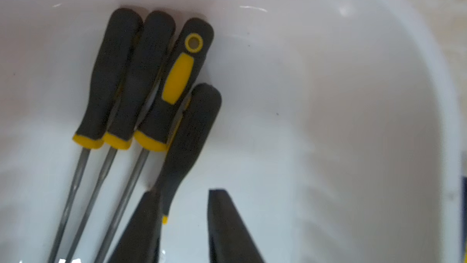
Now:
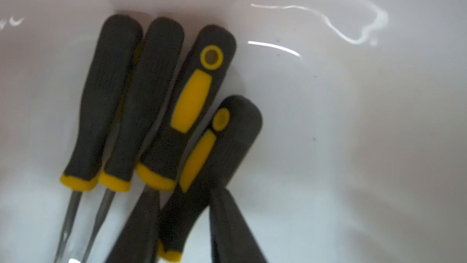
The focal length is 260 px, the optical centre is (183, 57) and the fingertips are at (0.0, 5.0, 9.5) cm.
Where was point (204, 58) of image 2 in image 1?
[188, 43]
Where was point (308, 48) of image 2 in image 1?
[270, 37]
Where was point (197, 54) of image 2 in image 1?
[183, 40]
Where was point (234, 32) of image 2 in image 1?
[211, 23]
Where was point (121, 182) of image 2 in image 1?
[122, 141]
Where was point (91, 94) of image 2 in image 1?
[100, 71]
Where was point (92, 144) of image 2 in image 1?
[100, 110]
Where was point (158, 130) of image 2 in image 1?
[152, 102]
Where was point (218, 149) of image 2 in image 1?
[189, 125]
